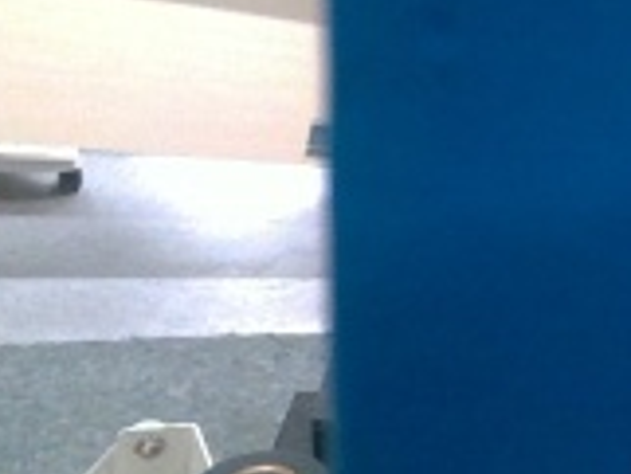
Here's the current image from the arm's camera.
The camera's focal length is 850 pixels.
[request] Please compare point (244, 37) and point (174, 436) and say which is nearer to the camera. Reply in plain English.
[reply] Between point (244, 37) and point (174, 436), the one more in the foreground is point (174, 436).
[request] Could you estimate how far point (115, 205) is from the camera? Reply in plain English.
[reply] From the look of it, point (115, 205) is 1.99 m from the camera.
[request] Find the depth of point (119, 229). Reply in plain English.
[reply] The estimated depth of point (119, 229) from the camera is 1.92 m.
[request] Distance of point (272, 95) from the lens? Reply in plain English.
[reply] Along the camera's viewing axis, point (272, 95) is 1.51 m out.
[request] Report the depth value at point (284, 378). Reply in plain English.
[reply] Looking through the camera, point (284, 378) is about 1.57 m away.
